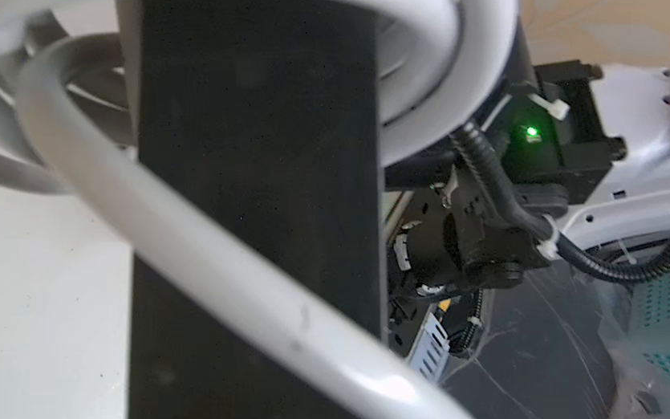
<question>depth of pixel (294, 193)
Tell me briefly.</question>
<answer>The distance from the camera to pixel (294, 193) is 7.0 cm.</answer>
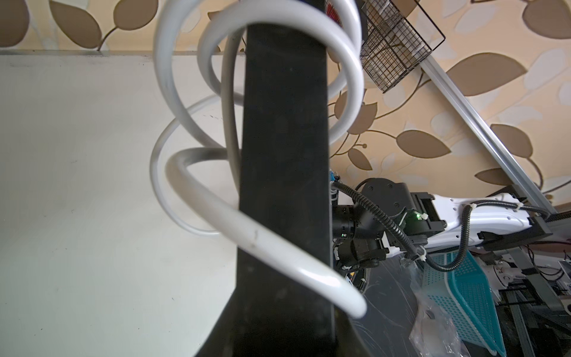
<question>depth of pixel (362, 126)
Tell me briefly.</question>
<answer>The distance from the camera to pixel (362, 126) is 73.4 cm.</answer>
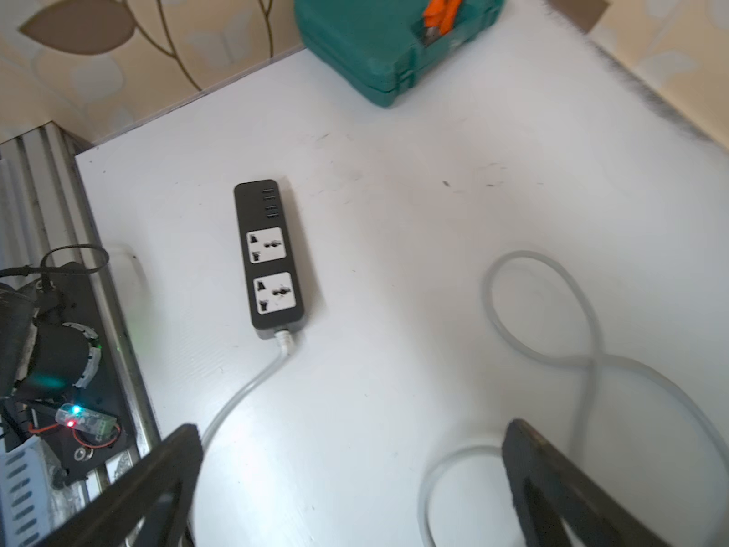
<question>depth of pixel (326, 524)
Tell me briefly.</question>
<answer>The distance from the camera to pixel (326, 524) is 26.5 cm.</answer>
